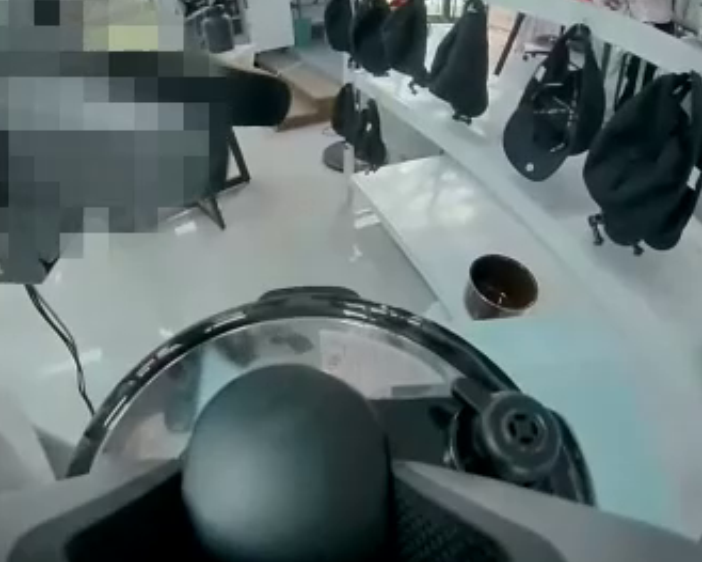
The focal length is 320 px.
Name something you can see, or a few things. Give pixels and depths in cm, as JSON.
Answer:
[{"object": "small black pressure valve", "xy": [519, 436], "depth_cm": 11.5}]

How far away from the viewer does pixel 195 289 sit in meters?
1.302

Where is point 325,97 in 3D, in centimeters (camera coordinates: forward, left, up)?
(233.4, 15.9, 142.2)

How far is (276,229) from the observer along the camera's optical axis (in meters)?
1.578

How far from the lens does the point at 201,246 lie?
4.863 ft

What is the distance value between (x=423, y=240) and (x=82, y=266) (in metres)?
1.719

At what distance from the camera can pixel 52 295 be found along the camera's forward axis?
121.8 centimetres

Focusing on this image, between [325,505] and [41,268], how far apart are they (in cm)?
16.9

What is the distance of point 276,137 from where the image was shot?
2253mm

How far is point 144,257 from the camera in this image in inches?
55.88

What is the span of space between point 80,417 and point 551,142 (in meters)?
1.607

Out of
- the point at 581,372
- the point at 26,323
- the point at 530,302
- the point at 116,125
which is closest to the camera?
the point at 116,125

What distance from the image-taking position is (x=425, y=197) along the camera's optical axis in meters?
1.451

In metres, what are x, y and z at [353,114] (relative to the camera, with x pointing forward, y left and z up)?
(1.251, -0.024, 0.675)

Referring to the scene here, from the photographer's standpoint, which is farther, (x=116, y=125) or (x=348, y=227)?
(x=348, y=227)

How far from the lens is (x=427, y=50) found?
774 millimetres

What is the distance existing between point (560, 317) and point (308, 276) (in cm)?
105.1

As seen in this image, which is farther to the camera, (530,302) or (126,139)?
(530,302)
